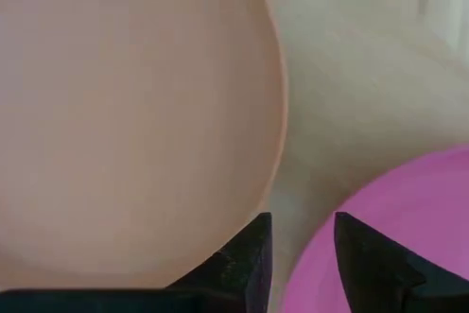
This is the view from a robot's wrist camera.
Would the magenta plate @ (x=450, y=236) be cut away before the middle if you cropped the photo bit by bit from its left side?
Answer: no
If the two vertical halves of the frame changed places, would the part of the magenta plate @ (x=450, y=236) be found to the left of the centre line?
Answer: yes
